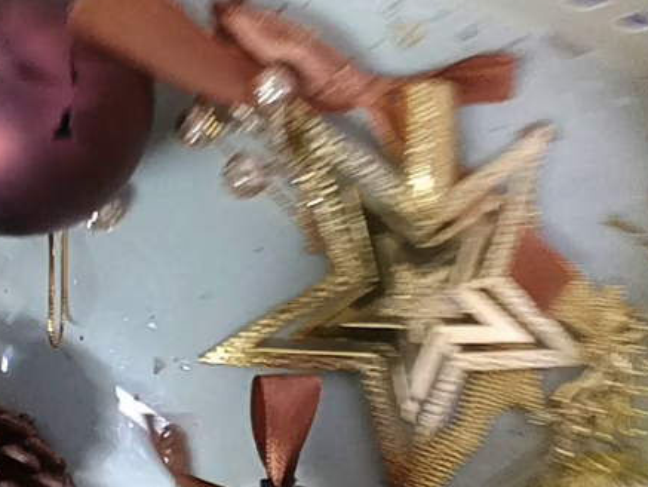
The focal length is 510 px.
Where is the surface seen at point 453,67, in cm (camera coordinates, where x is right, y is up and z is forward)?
(3.0, 4.0, 10.9)

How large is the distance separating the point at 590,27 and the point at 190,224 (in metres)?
0.108

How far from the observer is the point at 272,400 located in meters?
0.090

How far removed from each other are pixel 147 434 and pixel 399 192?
79 millimetres

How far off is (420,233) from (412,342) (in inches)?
0.94

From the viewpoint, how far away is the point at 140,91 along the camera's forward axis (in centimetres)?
7.6

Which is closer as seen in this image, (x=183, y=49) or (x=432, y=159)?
(x=183, y=49)

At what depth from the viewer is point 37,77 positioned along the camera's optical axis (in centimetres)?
6.2

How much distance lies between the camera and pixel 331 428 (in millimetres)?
112

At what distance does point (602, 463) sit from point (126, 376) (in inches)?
4.52

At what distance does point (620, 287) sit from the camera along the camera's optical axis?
0.118 m

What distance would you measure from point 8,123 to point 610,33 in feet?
0.429

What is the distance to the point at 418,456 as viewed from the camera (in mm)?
112

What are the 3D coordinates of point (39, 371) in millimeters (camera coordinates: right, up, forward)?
(-67, -31, 105)

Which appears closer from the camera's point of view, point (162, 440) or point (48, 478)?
point (48, 478)

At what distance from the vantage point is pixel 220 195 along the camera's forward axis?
0.350 ft

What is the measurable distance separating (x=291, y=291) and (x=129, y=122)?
0.051m

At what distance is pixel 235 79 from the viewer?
93 mm

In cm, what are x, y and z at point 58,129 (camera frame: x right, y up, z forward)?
(-3.8, 1.7, 6.6)

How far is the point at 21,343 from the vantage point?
0.341ft

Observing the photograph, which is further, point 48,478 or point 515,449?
point 515,449
